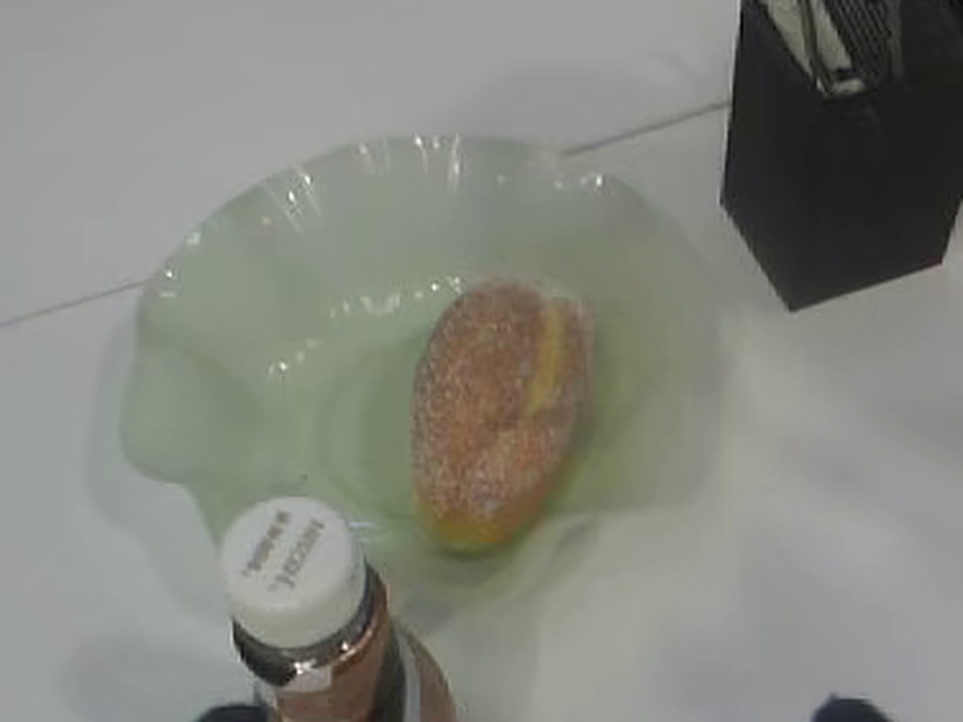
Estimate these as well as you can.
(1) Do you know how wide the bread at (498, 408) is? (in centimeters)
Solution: 6 centimeters
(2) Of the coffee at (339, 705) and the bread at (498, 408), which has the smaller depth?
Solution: the coffee
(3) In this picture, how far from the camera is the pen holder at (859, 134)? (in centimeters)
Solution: 45 centimeters
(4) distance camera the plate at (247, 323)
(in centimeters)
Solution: 50 centimeters
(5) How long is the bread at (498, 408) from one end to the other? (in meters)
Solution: 0.10 meters
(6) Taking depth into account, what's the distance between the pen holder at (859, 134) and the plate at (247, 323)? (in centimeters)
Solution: 24 centimeters
